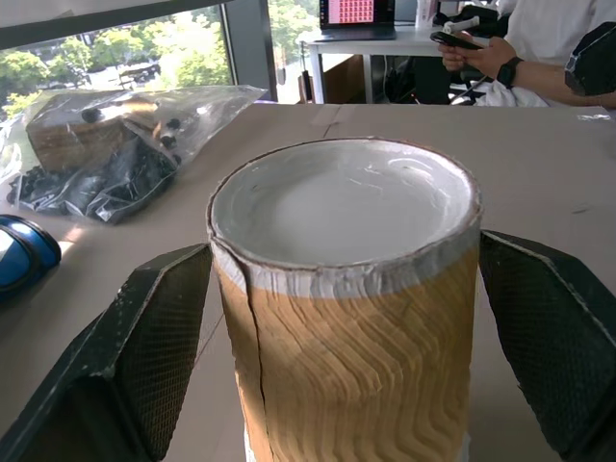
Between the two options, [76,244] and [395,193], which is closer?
[395,193]

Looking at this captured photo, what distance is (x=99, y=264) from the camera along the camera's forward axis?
333 mm

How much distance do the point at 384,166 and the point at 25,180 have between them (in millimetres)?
469

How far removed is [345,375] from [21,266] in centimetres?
32.9

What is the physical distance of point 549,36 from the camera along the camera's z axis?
89.4cm

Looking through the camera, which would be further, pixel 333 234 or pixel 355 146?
pixel 355 146

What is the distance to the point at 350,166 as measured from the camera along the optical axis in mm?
94

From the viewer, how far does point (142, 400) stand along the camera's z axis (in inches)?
2.43

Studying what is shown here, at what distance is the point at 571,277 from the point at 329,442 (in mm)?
55

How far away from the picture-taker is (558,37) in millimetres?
876

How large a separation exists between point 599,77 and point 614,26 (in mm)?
17

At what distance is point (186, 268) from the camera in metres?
0.08

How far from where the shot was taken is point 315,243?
7.0 centimetres

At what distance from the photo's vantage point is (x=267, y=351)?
7.1 cm

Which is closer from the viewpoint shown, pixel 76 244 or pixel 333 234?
pixel 333 234

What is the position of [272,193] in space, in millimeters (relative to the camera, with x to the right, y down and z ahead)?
(-8, -9, 89)

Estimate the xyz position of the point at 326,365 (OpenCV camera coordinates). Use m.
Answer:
(0.003, 0.023, 0.068)
